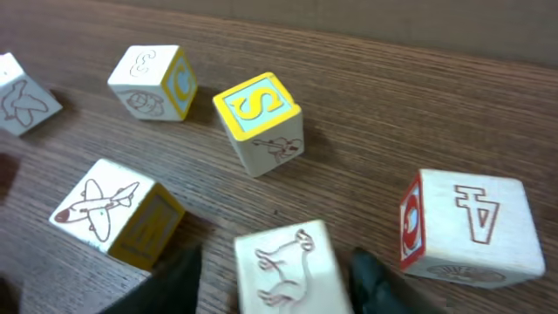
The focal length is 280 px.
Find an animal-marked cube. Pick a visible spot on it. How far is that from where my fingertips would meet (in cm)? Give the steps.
Where the fingertips would meet: pixel (275, 260), depth ≈ 9.5 cm
Animal-marked cube: pixel (469, 240), depth ≈ 8.3 cm
Forward = object depth − fingertip depth = 8.3 − 9.5 = -1.2 cm
Right of the fingertips ≈ 5.7 cm
Down from the fingertips ≈ -1.0 cm
Distance = √(forward² + right² + down²) = √((-1.2)² + 5.7² + (-1.0)²) = 5.9 cm
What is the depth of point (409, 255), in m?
0.099
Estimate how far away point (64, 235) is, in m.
0.131
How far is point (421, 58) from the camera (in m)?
0.167
